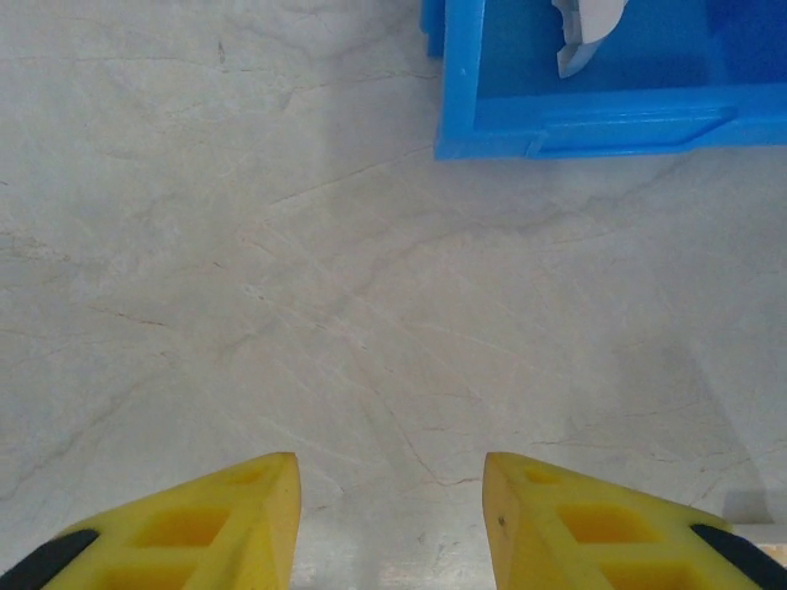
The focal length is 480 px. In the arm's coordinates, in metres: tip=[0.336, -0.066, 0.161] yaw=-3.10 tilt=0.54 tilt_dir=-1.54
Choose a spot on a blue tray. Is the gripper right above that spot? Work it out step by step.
Blue tray: pixel (690, 73)
Where the gripper would land: (387, 394)
Error right in the picture ~ 0.150 m
Error up in the picture ~ 0.155 m
Picture right, in the arm's axes = (cos(yaw), sin(yaw)) = (cos(-3.10), sin(-3.10)) = (-0.999, -0.042)
Picture up, in the arm's axes = (-sin(yaw), cos(yaw)) = (0.042, -0.999)
Move = error right * picture right + error up * picture up = 0.150 * (-0.999, -0.042) + 0.155 * (0.042, -0.999) = (-0.143, -0.161) m
Target = tip + move = (0.336, -0.066) + (-0.143, -0.161) = (0.193, -0.227) m
Distance to move = sqrt((-0.143)**2 + (-0.161)**2) = 0.215 m
Lined up (within 0.02 m)? 0.215 >= 0.02, so no
